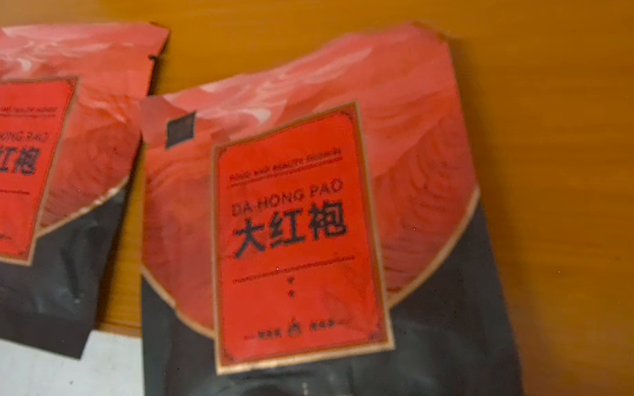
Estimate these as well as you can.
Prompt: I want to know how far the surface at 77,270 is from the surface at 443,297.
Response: 9.1 centimetres

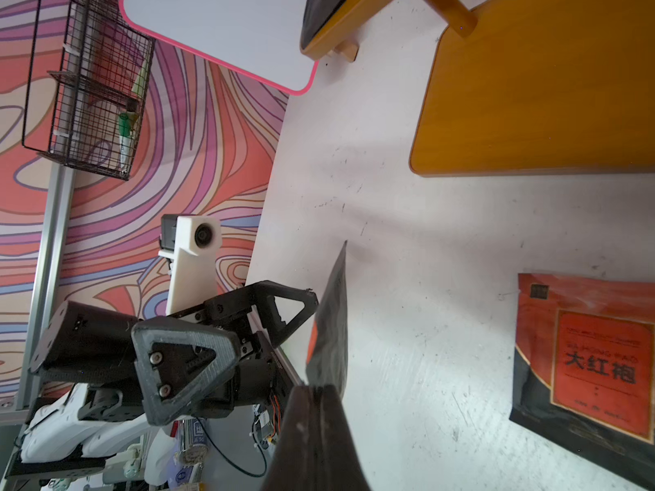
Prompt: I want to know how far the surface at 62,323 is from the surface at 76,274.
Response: 44.0 centimetres

